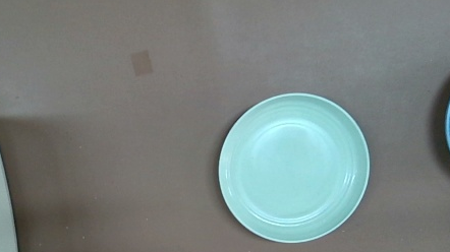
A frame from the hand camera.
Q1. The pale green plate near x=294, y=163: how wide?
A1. My estimate is 20.0cm.

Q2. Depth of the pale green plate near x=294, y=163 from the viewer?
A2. The pale green plate near x=294, y=163 sits about 53.7cm away.

